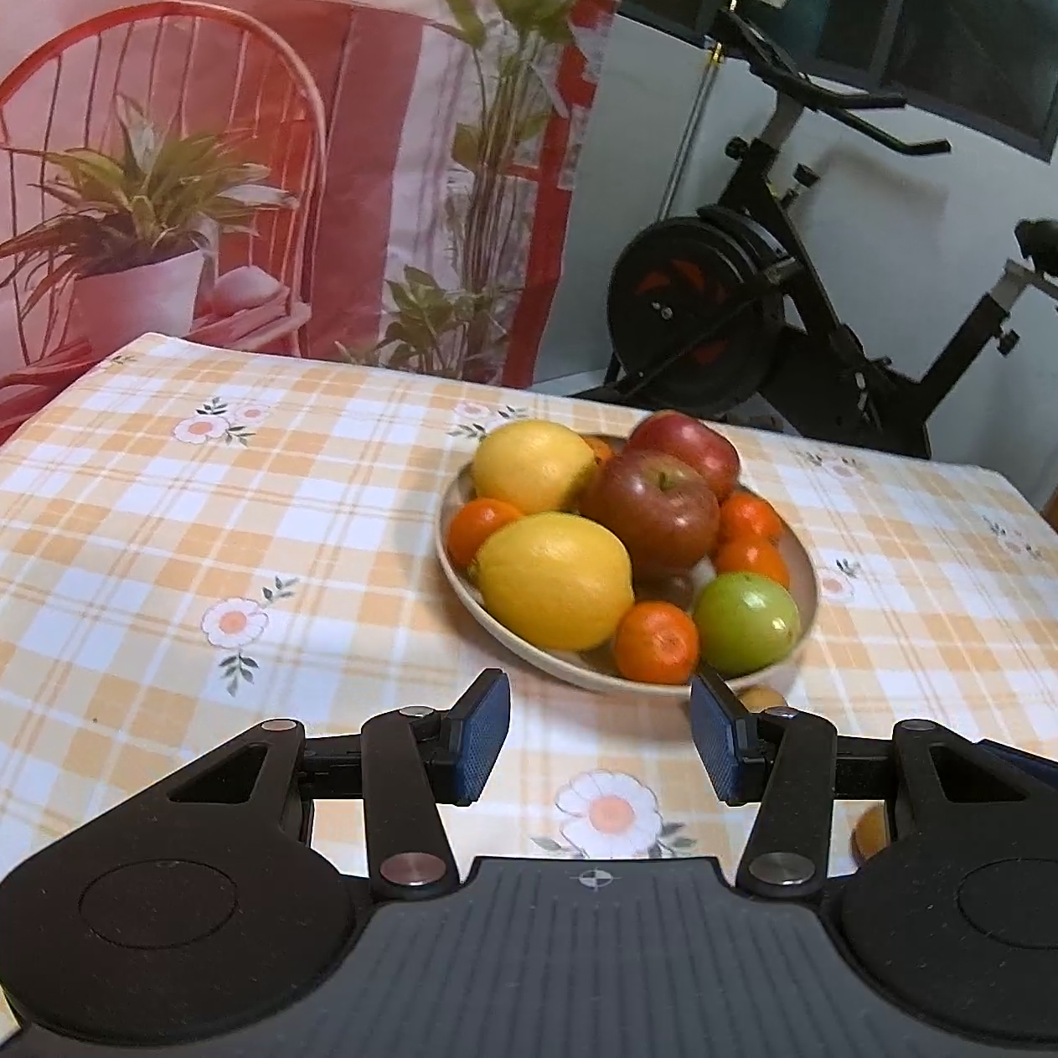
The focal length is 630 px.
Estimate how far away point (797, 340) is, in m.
1.24
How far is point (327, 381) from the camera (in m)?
0.43
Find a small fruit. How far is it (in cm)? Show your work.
Position in the image: (658, 636)
Endpoints: (614, 642), (698, 642)
Size in pixels = 698 - 614 = 84 px
Actual size ~ 3.4 cm
Distance from the camera = focal length * actual size / size in pixels = 630 * 3.4 / 84 = 25.5 cm
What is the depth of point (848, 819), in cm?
23.1
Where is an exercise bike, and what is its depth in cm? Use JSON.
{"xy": [700, 288], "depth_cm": 130.5}
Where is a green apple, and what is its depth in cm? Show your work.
Position in the image: (746, 617)
Endpoints: (737, 572), (757, 669)
Size in pixels = sqrt((757 - 737)**2 + (669 - 572)**2) = 99 px
Actual size ~ 4.2 cm
Distance from the camera = focal length * actual size / size in pixels = 630 * 4.2 / 99 = 26.7 cm
